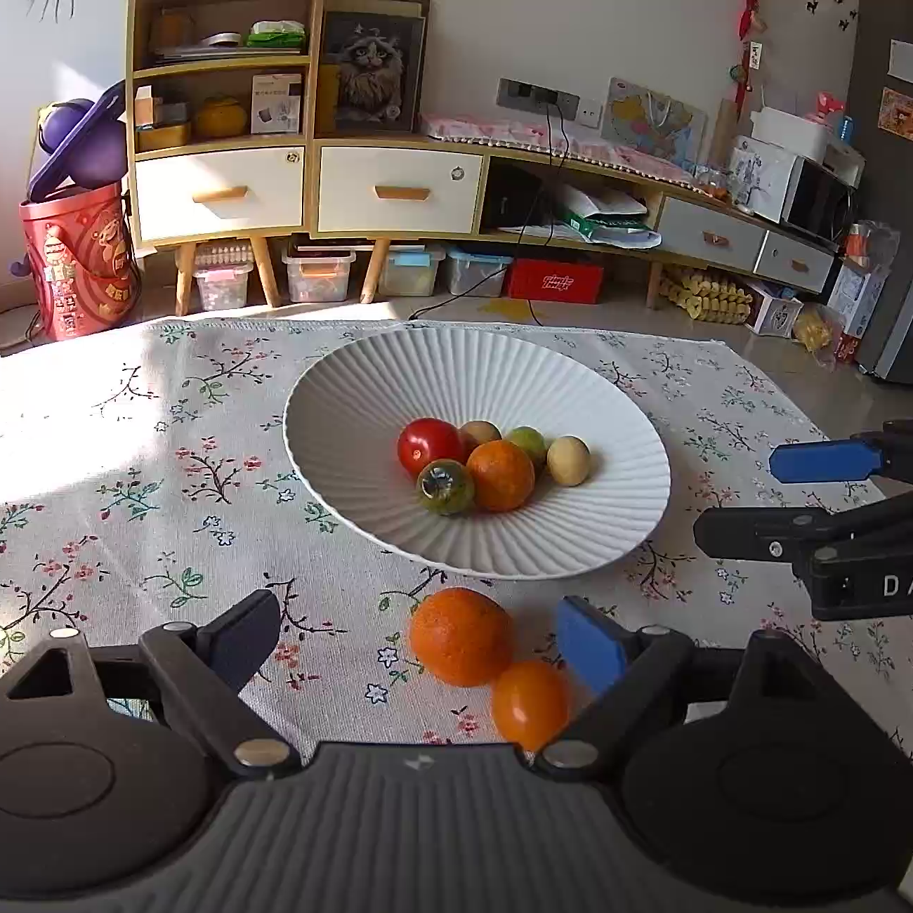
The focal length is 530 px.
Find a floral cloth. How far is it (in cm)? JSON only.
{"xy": [112, 486], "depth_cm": 25.9}
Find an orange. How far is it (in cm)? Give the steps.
Location: (459, 632)
Edges: (409, 637), (512, 637)
Apparent size = 512 - 409 = 103 px
Actual size ≈ 4.0 cm
Depth = focal length · actual size / apparent size = 530 · 4.0 / 103 = 20.6 cm
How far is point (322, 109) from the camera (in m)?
0.94
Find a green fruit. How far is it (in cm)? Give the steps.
Location: (443, 486)
Edges: (416, 487), (474, 487)
Apparent size = 474 - 416 = 58 px
Actual size ≈ 2.7 cm
Depth = focal length · actual size / apparent size = 530 · 2.7 / 58 = 24.7 cm
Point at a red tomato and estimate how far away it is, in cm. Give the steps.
Location: (428, 439)
Edges: (398, 453), (459, 435)
Apparent size = √((459 - 398)² + (453 - 435)²) = 64 px
Actual size ≈ 3.4 cm
Depth = focal length · actual size / apparent size = 530 · 3.4 / 64 = 28.2 cm
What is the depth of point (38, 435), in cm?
27.6
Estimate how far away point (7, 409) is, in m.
0.29
